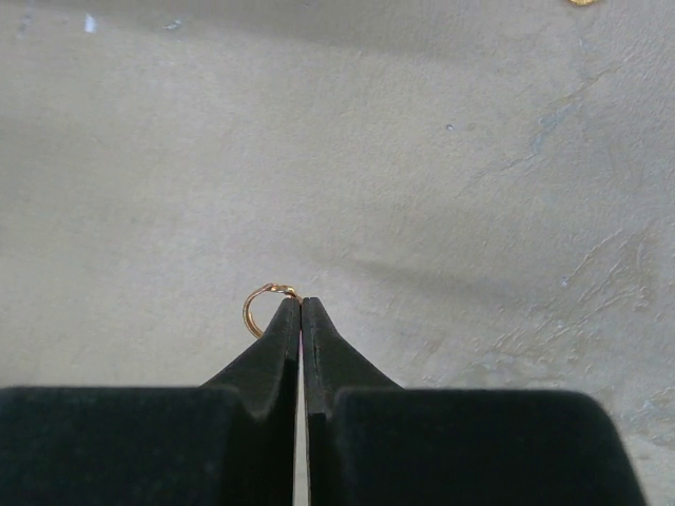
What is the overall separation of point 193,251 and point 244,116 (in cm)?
6.5

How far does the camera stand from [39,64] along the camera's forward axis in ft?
0.620

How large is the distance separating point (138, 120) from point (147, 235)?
5.1 centimetres

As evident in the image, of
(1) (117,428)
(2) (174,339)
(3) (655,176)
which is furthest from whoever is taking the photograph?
(2) (174,339)

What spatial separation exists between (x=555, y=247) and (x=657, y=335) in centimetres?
5.9

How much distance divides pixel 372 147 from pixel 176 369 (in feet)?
0.477

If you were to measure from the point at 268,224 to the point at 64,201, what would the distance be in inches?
3.88

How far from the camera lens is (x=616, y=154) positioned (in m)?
0.180

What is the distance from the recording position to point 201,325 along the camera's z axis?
0.715ft

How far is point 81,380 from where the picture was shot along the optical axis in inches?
9.24

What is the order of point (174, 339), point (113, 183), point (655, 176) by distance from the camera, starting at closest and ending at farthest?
point (655, 176) < point (113, 183) < point (174, 339)

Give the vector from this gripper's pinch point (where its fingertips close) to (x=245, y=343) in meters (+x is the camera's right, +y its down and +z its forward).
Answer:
(-0.033, 0.026, 0.069)

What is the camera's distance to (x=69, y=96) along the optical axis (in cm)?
19.2

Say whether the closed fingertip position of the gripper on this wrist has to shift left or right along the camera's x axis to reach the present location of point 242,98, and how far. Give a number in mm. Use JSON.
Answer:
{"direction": "left", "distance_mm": 27}

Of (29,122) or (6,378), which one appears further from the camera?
(6,378)

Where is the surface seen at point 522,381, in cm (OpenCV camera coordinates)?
(8.3, 5.8, 21.0)

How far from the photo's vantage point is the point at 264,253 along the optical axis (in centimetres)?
20.4

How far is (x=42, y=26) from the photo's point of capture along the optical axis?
0.605ft

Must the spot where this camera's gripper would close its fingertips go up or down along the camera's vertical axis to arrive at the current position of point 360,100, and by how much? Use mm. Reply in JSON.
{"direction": "up", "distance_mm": 78}

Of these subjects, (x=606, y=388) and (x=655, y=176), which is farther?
(x=606, y=388)

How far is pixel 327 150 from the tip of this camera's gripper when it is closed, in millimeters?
72

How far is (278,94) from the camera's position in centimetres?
18.4

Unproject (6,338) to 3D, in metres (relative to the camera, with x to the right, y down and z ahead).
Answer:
(-0.178, 0.046, 0.232)

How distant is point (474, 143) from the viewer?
0.601ft

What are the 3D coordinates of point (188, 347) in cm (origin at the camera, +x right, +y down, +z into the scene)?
(-7.4, 4.7, 22.2)

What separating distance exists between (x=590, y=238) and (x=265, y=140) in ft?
0.450

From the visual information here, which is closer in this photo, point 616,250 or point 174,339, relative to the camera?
point 616,250
